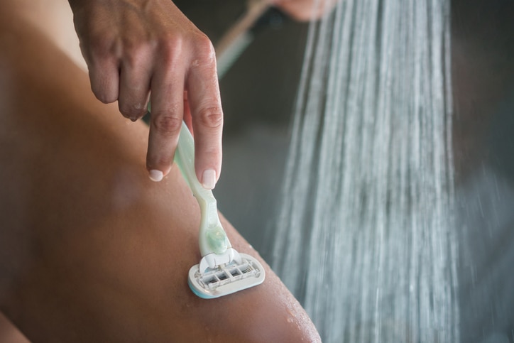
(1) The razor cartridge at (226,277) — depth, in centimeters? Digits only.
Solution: 48.7
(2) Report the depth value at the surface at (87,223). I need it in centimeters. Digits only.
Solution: 49.6
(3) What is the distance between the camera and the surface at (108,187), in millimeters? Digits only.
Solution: 505
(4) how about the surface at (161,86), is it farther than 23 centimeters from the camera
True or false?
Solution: True
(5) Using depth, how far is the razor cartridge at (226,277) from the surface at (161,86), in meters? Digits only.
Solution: 0.120
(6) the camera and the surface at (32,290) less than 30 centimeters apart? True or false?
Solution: False
